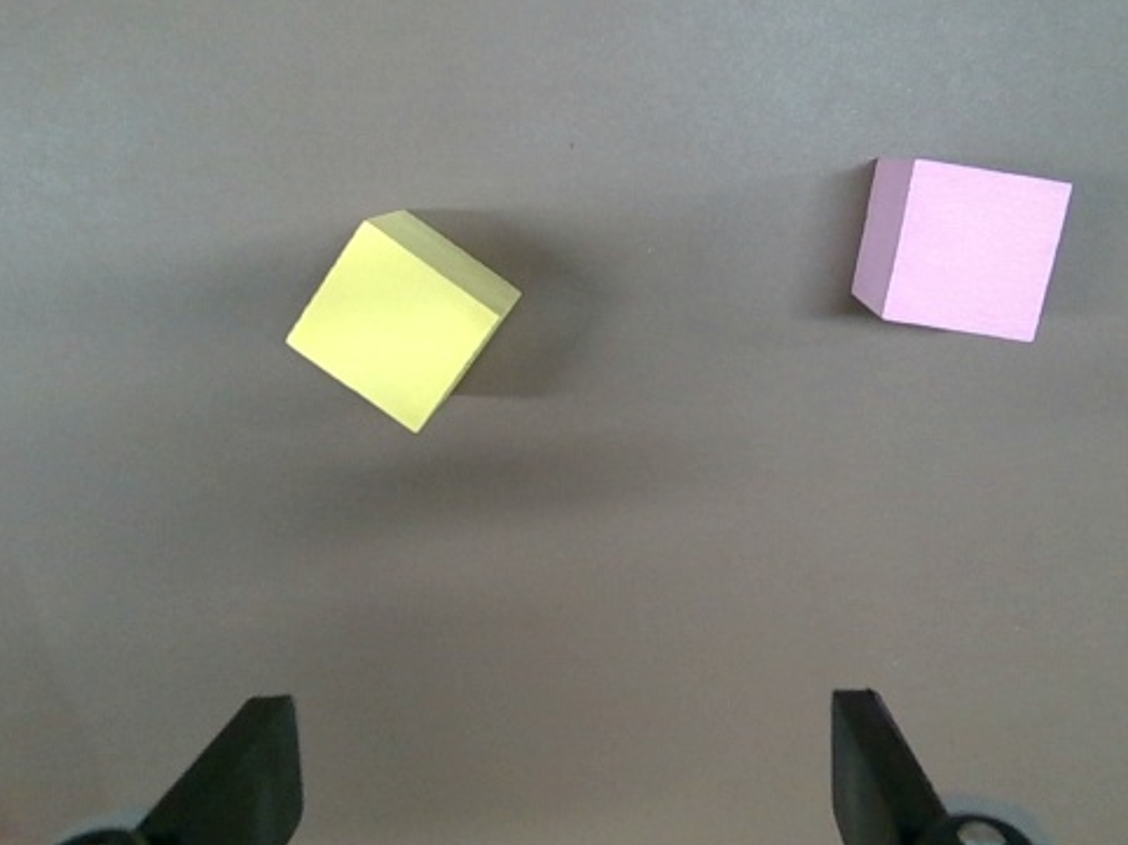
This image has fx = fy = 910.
1. In the real world, how wide is the yellow block seen at (406, 310)? In centimetres, please.
6
2. How far is the pink block seen at (958, 239) from me, looking through this camera? In centimetres, please.
33
